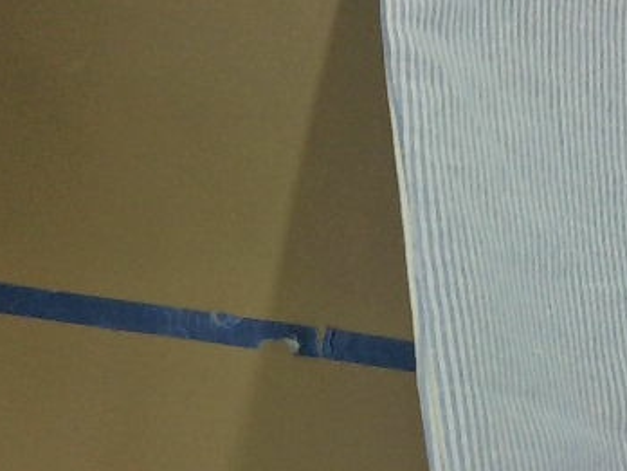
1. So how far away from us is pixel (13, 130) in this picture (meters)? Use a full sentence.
Seen from the camera, pixel (13, 130) lies at a depth of 0.276 meters.
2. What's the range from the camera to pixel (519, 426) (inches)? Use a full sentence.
The camera sees pixel (519, 426) at a depth of 9.3 inches.
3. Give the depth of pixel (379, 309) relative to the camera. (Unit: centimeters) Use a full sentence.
Pixel (379, 309) is at a depth of 27.0 centimeters.
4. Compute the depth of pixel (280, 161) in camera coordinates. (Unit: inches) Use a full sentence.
The camera is separated from pixel (280, 161) by 10.8 inches.
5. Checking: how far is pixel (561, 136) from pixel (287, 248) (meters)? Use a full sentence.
The distance separating pixel (561, 136) and pixel (287, 248) is roughly 0.095 meters.
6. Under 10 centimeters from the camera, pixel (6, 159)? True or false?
False.
